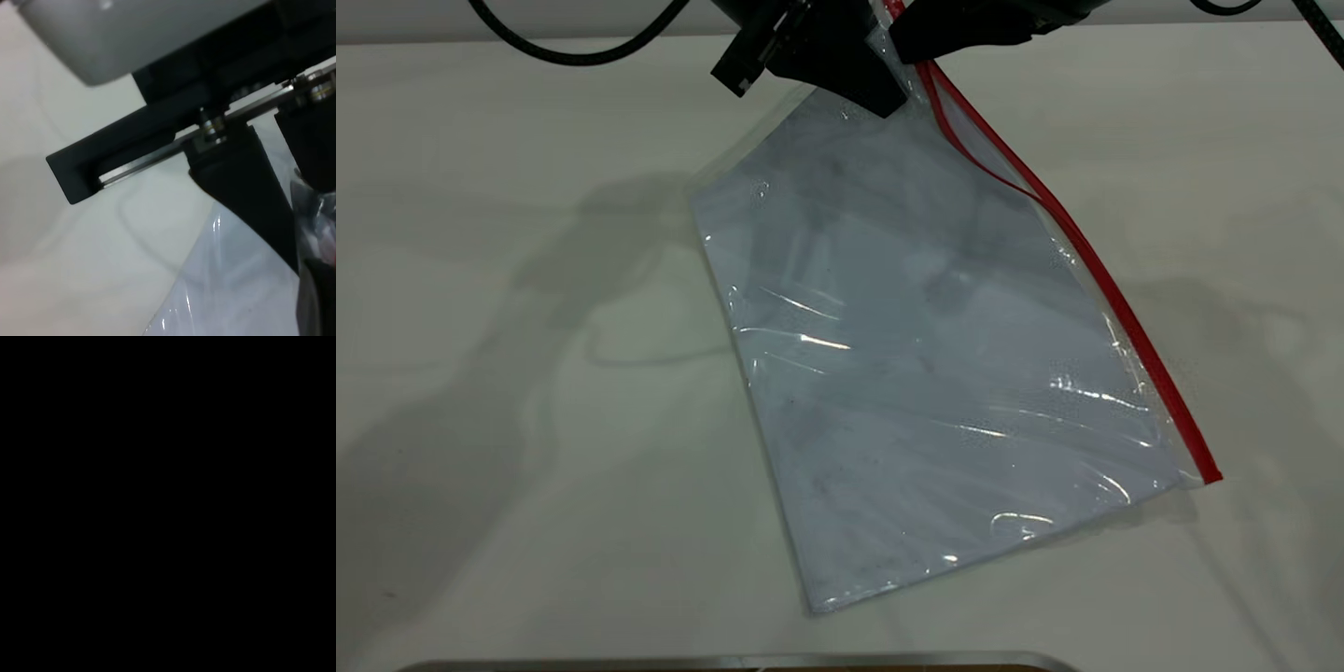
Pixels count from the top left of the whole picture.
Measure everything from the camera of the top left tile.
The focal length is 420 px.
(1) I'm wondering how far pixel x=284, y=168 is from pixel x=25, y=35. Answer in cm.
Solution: 38.4 cm
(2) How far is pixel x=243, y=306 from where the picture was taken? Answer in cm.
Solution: 30.6 cm
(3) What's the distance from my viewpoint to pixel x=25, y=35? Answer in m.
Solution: 0.550 m
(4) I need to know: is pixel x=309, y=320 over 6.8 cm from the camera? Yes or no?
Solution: Yes
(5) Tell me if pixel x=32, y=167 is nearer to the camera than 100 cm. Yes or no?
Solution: Yes
